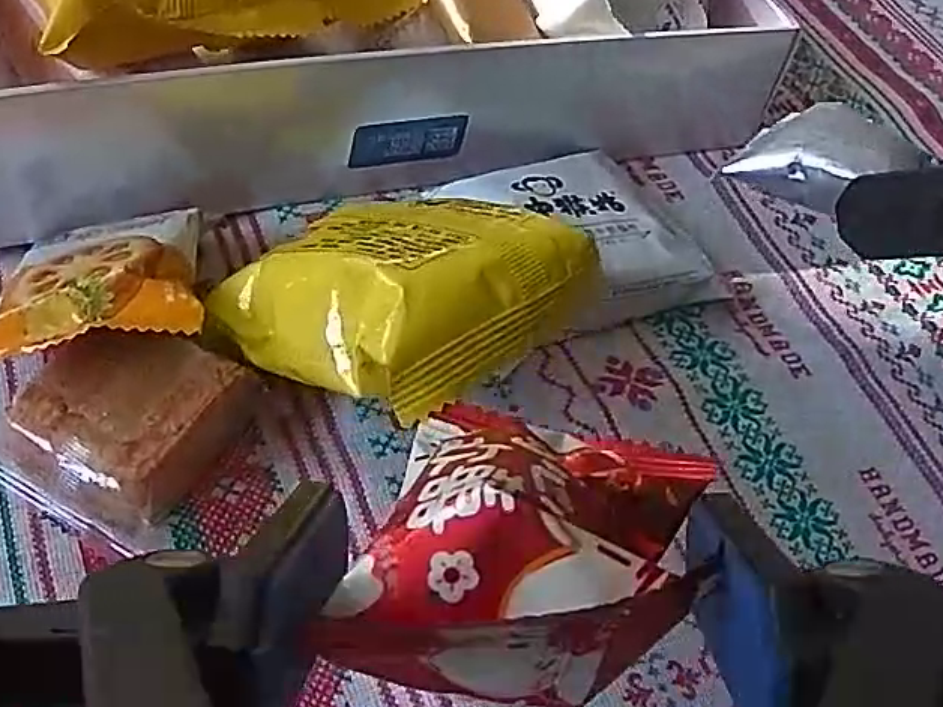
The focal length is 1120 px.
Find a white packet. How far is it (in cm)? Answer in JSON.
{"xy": [652, 267], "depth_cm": 27.5}
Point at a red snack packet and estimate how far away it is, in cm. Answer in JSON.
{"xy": [518, 580], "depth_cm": 12.5}
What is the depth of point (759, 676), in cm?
10.2
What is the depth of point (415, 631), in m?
0.124
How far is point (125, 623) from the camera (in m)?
0.088
